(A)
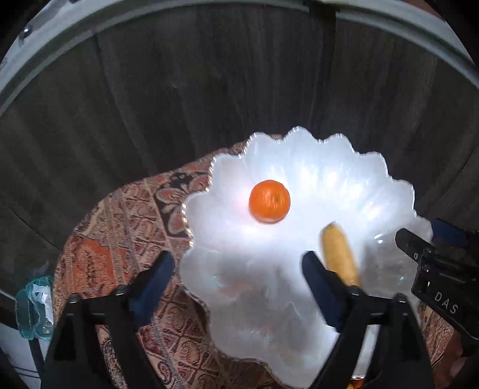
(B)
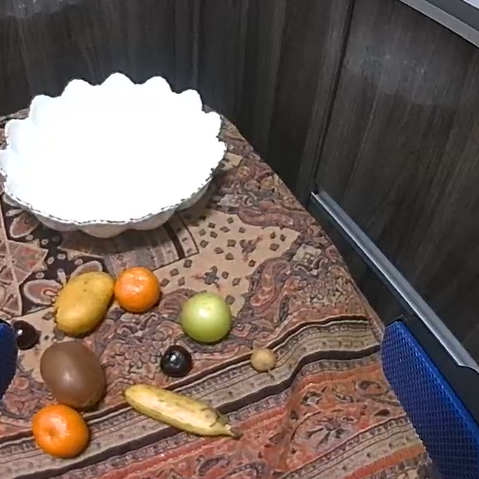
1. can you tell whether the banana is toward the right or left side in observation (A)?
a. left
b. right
b
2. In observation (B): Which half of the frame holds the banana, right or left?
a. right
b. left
b
